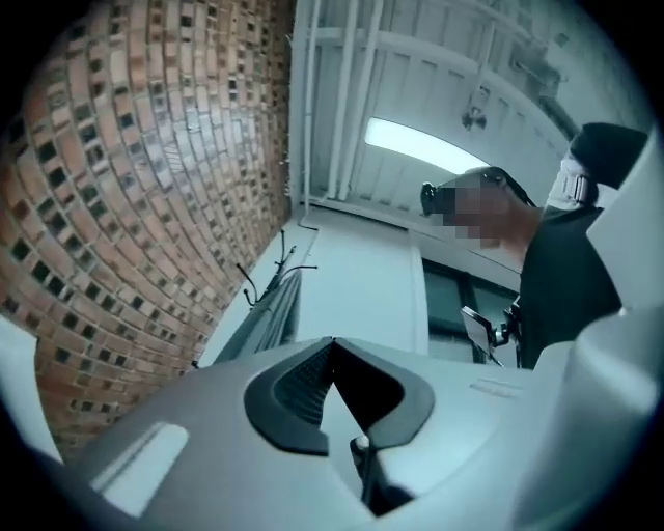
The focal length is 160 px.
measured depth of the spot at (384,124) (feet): 2.7
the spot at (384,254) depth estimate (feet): 4.7
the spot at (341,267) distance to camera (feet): 4.2
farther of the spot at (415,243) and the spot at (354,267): spot at (415,243)
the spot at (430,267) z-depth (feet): 6.2
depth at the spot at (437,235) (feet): 5.3
